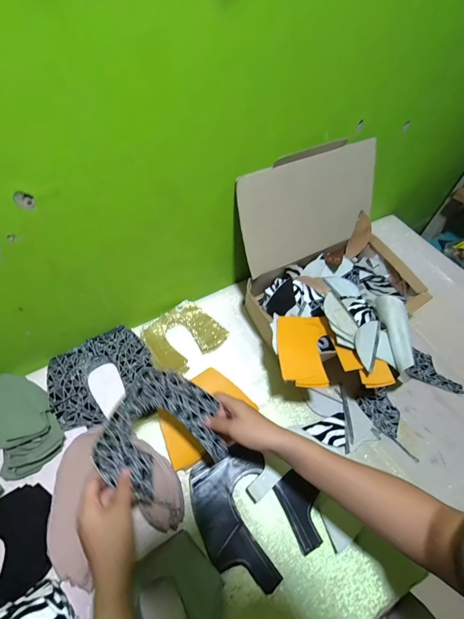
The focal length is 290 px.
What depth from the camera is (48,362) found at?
55.5 centimetres

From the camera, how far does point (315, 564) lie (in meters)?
0.43

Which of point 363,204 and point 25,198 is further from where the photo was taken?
point 363,204

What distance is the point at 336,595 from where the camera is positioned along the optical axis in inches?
16.24

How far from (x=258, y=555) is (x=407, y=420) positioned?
1.131 ft

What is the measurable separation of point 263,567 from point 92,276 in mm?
511

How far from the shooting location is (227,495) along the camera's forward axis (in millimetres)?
456

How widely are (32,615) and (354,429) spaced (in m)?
0.52

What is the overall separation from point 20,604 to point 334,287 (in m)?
0.69

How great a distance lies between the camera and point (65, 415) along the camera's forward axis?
52.0 cm

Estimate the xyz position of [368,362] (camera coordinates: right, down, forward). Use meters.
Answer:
(0.221, 0.085, 0.474)

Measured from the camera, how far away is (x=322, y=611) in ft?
1.32

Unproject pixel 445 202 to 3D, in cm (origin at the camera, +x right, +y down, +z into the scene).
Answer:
(68.3, -34.1, 93.8)

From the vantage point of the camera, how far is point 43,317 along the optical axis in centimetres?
49.6

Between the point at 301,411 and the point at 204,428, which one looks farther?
the point at 301,411

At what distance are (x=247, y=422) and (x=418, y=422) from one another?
0.36 meters

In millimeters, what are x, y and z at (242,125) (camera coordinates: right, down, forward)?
(15, -269, 428)

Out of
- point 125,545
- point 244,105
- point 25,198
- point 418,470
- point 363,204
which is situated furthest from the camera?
point 363,204

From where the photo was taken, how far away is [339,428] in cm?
53.4

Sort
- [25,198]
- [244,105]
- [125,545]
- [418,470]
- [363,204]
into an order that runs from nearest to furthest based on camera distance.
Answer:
[125,545], [25,198], [244,105], [418,470], [363,204]

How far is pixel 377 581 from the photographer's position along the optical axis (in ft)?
1.38

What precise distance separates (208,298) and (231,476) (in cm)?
36.3

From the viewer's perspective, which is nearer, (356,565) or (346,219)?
(356,565)
